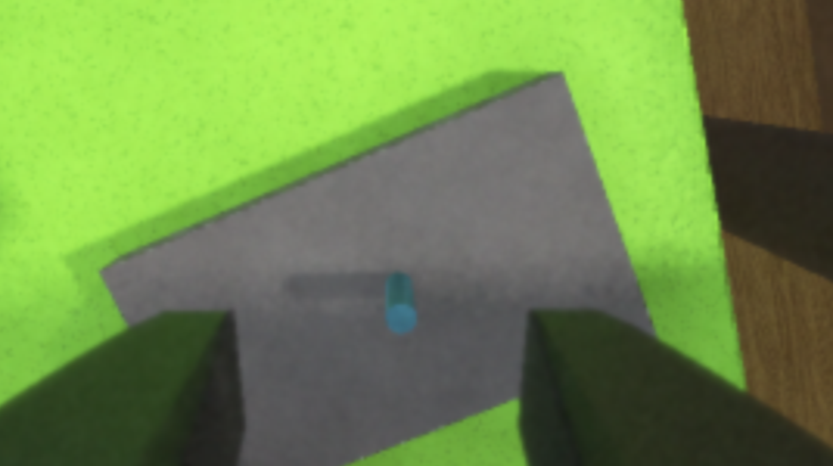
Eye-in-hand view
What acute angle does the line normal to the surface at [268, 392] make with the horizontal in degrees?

about 90°

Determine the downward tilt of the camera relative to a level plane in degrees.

about 79°

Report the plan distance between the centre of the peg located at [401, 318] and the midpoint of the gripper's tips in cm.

about 2.3 centimetres

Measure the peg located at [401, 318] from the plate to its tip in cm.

about 3.4 centimetres

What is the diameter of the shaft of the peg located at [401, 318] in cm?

about 0.7 centimetres

